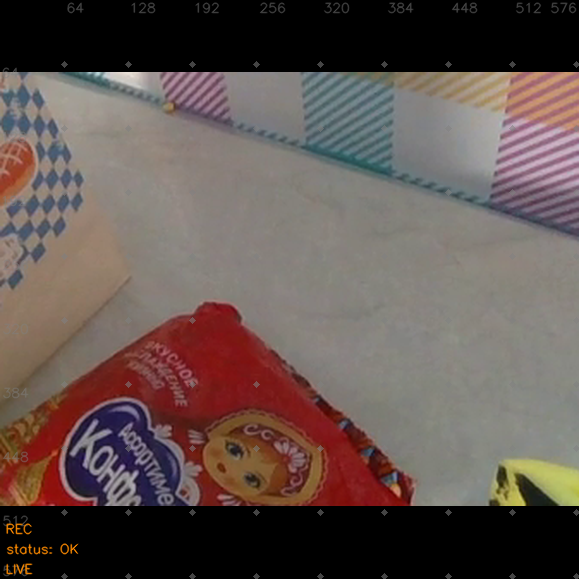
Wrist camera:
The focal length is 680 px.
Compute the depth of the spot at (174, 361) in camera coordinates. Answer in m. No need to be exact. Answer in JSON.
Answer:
{"estimate_m": 0.42}
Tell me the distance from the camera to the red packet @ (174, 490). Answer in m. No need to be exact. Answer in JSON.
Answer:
{"estimate_m": 0.34}
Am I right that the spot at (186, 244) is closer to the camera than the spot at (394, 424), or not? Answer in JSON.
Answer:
{"estimate": false}
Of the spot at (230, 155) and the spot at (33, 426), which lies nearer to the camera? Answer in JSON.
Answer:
{"estimate": "spot at (33, 426)"}
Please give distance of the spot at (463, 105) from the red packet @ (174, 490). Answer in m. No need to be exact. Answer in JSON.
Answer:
{"estimate_m": 0.35}
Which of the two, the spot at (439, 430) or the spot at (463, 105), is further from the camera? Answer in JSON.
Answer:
{"estimate": "spot at (463, 105)"}
